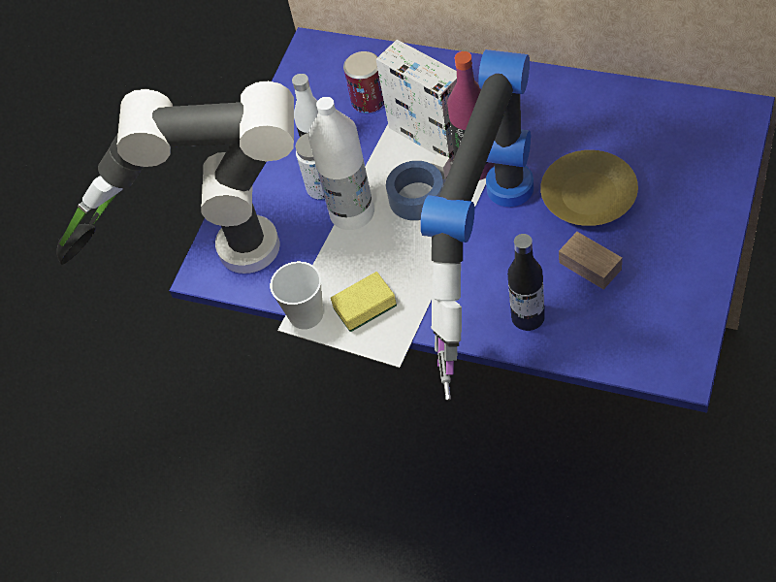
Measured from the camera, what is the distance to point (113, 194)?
2.335 m

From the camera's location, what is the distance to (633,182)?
94.59 inches

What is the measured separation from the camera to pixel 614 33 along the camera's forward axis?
2505 millimetres

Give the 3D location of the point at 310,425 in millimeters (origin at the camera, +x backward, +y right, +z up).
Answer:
(-3218, -194, -339)

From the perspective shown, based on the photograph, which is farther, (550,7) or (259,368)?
(259,368)

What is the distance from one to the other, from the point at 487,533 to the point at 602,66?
112.1 centimetres

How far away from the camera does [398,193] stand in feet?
7.945

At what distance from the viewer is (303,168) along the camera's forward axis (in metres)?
2.430

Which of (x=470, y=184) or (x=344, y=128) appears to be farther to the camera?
(x=344, y=128)

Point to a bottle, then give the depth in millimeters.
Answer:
(526, 286), 2161 millimeters

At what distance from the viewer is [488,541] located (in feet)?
9.792

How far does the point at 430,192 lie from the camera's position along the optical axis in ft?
7.917

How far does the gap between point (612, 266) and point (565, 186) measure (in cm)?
22.8

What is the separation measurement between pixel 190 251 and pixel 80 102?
65.80 inches

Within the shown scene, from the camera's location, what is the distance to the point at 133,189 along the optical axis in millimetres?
3730

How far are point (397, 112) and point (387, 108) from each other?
0.027 meters

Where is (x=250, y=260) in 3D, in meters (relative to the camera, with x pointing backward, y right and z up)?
(-2.398, -0.258, 0.057)

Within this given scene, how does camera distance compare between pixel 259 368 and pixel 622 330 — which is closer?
pixel 622 330
